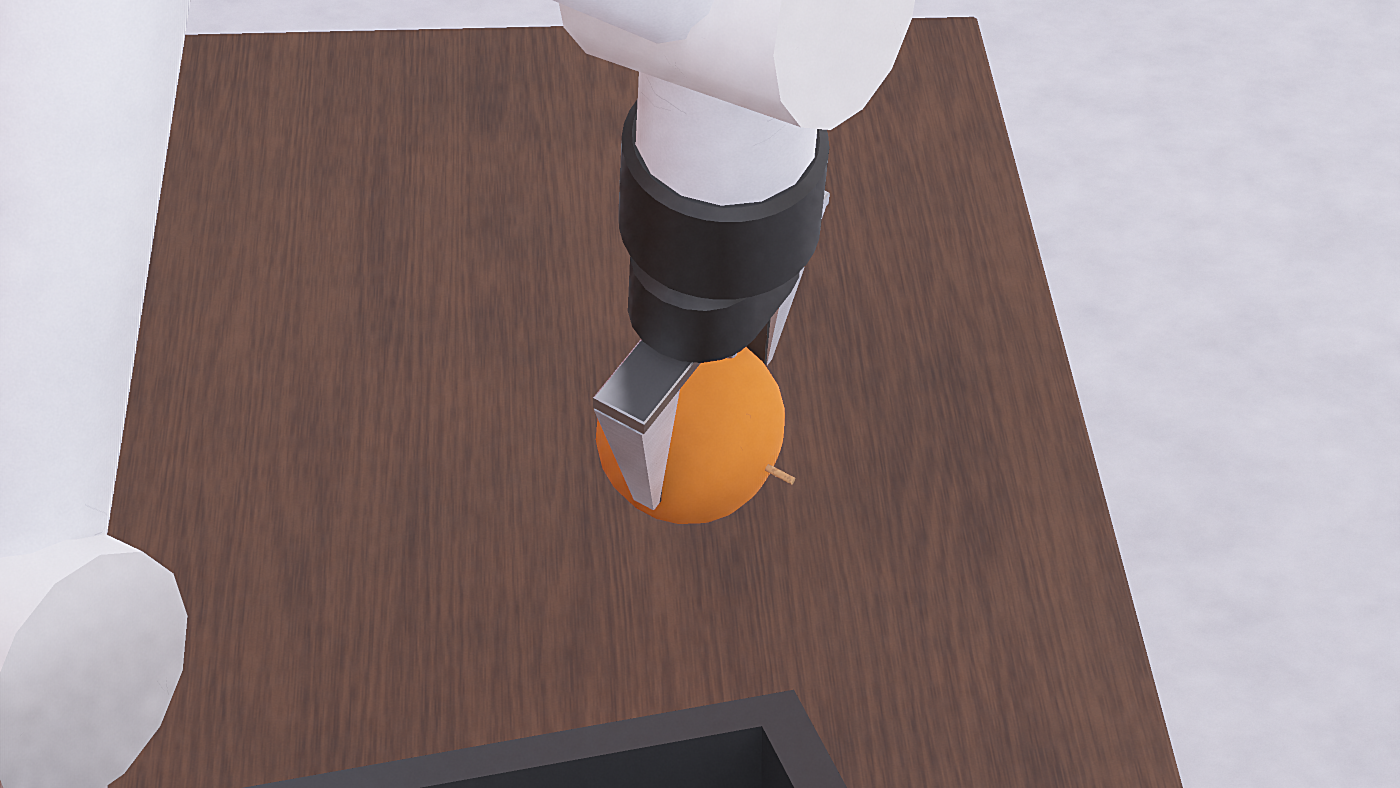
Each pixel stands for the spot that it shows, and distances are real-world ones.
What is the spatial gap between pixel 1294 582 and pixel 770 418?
148.4cm

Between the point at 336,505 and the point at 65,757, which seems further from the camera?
the point at 336,505

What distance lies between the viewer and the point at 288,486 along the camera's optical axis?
4.521ft

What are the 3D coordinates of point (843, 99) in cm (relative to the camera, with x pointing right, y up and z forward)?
(4.1, 8.3, 104.7)

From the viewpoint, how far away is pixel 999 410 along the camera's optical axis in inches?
56.07

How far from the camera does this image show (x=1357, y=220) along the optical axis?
309.0cm

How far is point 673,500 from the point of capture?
1.209 m

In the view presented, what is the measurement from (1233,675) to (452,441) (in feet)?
4.063

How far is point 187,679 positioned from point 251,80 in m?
0.456

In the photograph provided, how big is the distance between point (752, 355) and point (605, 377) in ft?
0.746

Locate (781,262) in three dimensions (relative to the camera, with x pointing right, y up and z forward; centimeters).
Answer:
(2.5, 4.0, 111.6)

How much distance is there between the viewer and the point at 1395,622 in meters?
2.595

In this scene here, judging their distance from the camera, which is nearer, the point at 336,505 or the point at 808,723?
the point at 808,723

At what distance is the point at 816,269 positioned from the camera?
1517 millimetres

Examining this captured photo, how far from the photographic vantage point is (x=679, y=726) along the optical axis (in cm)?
88.6

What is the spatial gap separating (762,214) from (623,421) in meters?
0.089

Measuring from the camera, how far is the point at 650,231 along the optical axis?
1.110 metres

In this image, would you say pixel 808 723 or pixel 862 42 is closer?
pixel 808 723

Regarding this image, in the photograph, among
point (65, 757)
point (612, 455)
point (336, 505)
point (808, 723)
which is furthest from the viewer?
point (336, 505)

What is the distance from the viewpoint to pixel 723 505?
1.215 metres

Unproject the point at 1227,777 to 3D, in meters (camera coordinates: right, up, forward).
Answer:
(0.348, -0.253, 2.444)

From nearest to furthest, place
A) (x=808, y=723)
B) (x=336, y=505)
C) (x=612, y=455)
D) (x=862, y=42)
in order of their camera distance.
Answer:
(x=808, y=723) < (x=862, y=42) < (x=612, y=455) < (x=336, y=505)
